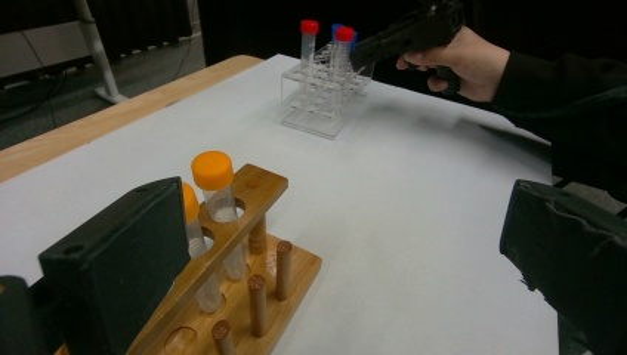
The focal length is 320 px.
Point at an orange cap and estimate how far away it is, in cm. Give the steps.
Pixel: (212, 166)
Edge pixels: (192, 170), (232, 170)
Size in pixels = 232 - 192 = 40 px
Actual size ≈ 2.0 cm
Distance = focal length · actual size / size in pixels = 320 · 2.0 / 40 = 16.0 cm
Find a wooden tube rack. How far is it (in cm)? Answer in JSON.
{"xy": [179, 332], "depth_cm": 20.9}
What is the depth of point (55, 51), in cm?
143.3
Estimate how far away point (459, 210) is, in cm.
33.7
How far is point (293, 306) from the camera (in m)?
0.229
